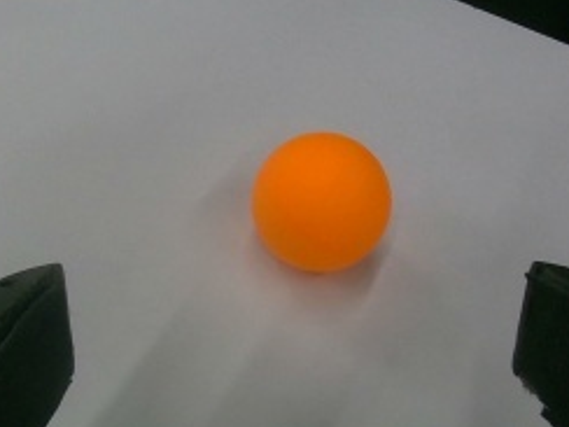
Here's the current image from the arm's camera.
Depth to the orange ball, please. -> 5.2 in
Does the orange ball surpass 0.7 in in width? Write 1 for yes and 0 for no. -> 1
